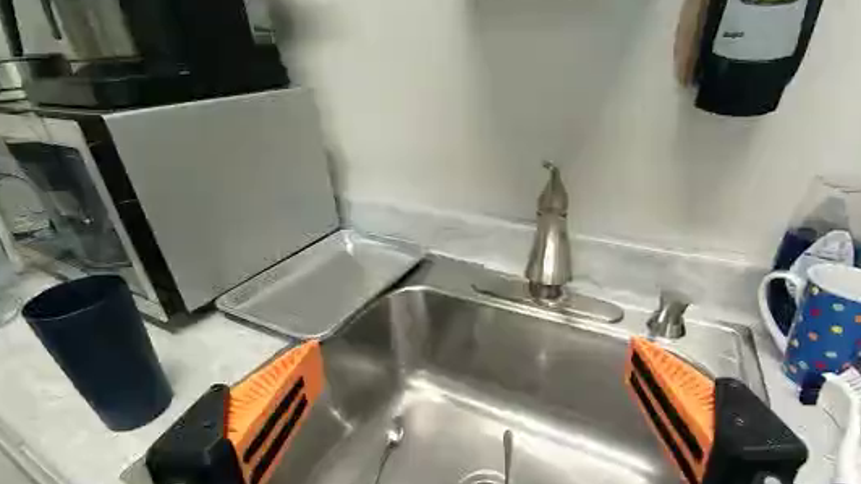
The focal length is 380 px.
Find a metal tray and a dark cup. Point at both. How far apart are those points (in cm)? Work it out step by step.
Metal tray: pixel (303, 300), depth ~ 65.4 cm
Dark cup: pixel (88, 324), depth ~ 36.4 cm
Offset across the image ~ 8.5 cm
Depth offset = 65.4 - 36.4 = 29.0 cm
Distance = sqrt(offset across the image**2 + depth offset**2) = sqrt(8.5**2 + 29.0**2) = 30.2 cm
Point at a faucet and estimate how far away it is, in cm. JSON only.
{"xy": [547, 272], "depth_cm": 38.9}
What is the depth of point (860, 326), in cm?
41.1
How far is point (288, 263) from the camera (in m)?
0.727
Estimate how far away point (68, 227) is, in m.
0.646
